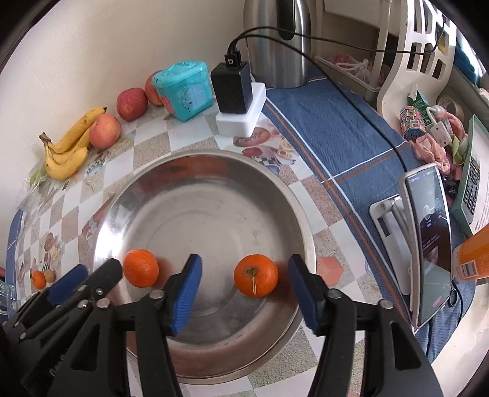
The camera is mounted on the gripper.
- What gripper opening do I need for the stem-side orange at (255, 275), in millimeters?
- Approx. 36 mm
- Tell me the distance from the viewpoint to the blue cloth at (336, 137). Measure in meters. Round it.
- Approx. 0.23 m
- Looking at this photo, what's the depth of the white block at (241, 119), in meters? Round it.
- Approx. 0.22 m
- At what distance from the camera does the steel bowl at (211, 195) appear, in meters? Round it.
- Approx. 0.21 m
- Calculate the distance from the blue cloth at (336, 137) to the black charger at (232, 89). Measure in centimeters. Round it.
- Approx. 16 cm
